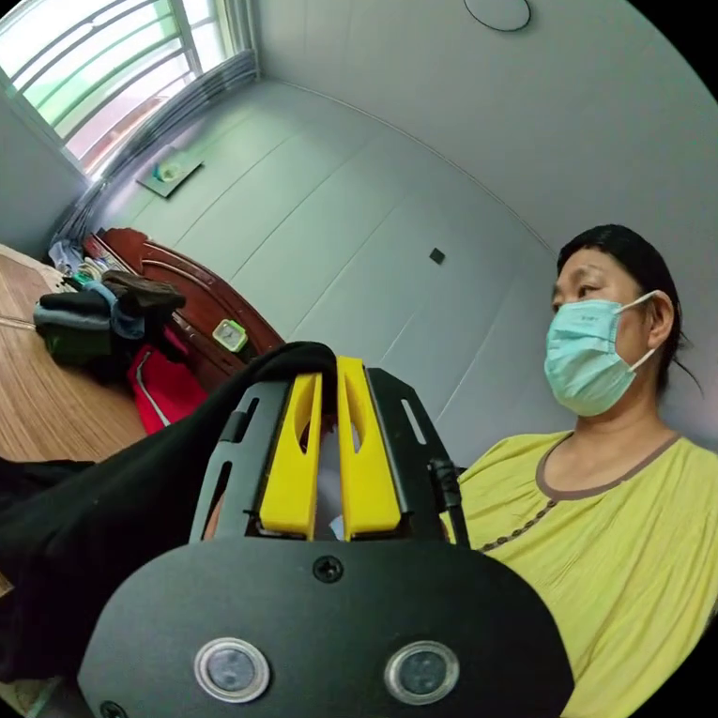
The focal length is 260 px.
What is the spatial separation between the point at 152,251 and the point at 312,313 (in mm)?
1472

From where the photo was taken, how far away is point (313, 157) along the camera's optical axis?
207.8 cm

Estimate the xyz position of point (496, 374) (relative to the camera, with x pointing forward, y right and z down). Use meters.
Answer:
(2.294, 1.269, 0.133)

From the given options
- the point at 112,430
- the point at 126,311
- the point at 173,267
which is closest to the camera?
the point at 112,430

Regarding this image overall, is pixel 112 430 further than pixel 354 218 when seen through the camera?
No

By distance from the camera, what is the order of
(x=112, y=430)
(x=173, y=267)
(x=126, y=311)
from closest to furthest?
(x=112, y=430) < (x=126, y=311) < (x=173, y=267)

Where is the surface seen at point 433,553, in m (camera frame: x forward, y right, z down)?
(0.051, 0.018, 0.044)

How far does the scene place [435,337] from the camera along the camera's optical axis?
7.165 ft

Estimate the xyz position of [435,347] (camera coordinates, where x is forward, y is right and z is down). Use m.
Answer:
(2.176, 0.643, -0.094)

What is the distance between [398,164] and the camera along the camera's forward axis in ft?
7.428

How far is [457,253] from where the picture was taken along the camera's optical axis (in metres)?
2.310

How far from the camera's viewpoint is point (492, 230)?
8.066ft

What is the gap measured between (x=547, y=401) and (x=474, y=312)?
4.249 feet

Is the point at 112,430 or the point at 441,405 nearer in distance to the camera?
the point at 112,430

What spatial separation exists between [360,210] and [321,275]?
2.393 ft

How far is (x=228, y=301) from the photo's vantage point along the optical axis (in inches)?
67.99

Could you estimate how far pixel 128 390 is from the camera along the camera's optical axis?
926mm

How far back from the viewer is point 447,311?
2.228 meters

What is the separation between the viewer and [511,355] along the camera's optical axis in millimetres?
2356

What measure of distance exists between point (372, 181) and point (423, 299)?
1226 millimetres

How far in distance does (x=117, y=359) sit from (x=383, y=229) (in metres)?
2.154

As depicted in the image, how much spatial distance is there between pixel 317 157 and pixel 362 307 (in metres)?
1.568

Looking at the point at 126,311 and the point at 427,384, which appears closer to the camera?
the point at 126,311
